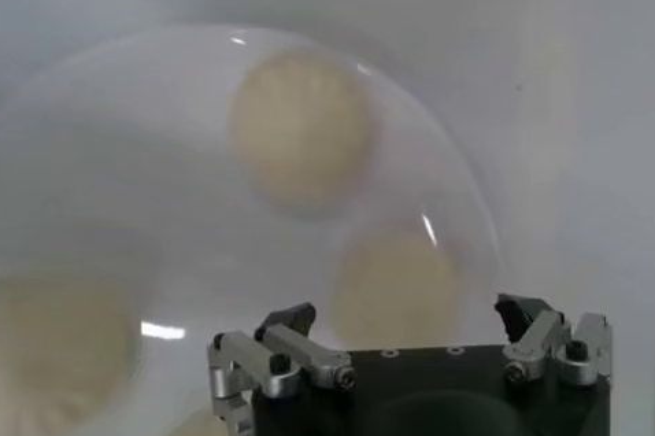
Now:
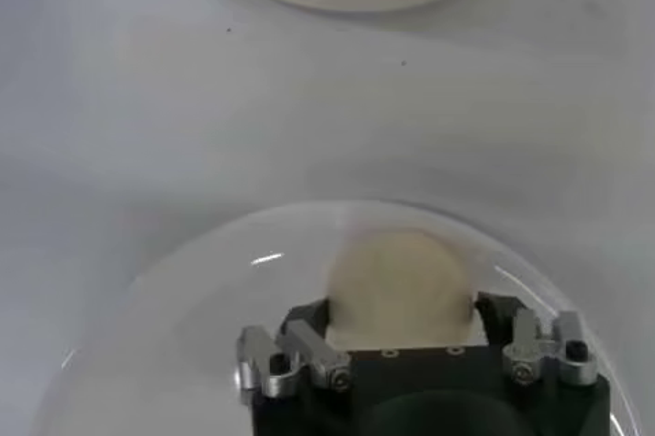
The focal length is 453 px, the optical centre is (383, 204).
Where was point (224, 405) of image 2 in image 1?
[134, 218]
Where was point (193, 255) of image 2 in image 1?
[103, 73]
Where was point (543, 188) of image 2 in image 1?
[428, 56]
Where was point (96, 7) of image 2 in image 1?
out of view
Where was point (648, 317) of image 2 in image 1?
[505, 166]
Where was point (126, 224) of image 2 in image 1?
[21, 42]
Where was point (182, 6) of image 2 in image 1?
out of view
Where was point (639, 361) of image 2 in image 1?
[496, 199]
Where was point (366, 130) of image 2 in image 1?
out of view
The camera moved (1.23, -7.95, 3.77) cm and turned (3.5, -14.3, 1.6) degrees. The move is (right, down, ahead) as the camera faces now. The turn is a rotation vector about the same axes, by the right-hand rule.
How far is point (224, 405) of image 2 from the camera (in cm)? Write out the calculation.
Same point in image 1: (134, 218)
Lens distortion: small
Corrected for the turn = (134, 218) rotated by (-3.5, 14.3, -1.6) degrees = (266, 248)
Parallax in y = 248 − 405 = -157 px
Pixels from centre = 248 − 204 = 44 px
Depth = (focal length × move down − pixels from centre × move ahead) ÷ parallax = (453 × (-7.95) − 44 × 3.77) ÷ (-157) = (-3601.35 − 165.88) ÷ (-157) = -3767.23 ÷ (-157) = 24.0 cm
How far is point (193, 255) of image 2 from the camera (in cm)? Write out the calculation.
Same point in image 1: (103, 73)
Lens distortion: small
Corrected for the turn = (103, 73) rotated by (-3.5, 14.3, -1.6) degrees = (241, 120)
Parallax in y = 120 − 255 = -135 px
Pixels from centre = 120 − 204 = -84 px
Depth = (focal length × move down − pixels from centre × move ahead) ÷ parallax = (453 × (-7.95) − (-84) × 3.77) ÷ (-135) = (-3601.35 − (-316.68)) ÷ (-135) = -3284.67 ÷ (-135) = 24.3 cm
